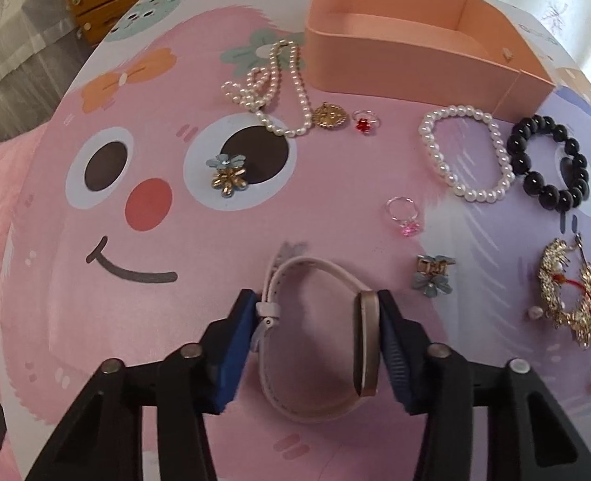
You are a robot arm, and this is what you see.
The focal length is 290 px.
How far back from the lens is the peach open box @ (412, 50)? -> 130 mm
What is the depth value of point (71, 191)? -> 169 mm
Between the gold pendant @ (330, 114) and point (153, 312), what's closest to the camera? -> point (153, 312)
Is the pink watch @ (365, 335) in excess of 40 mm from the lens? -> yes
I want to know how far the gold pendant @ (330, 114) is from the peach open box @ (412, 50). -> 67 mm
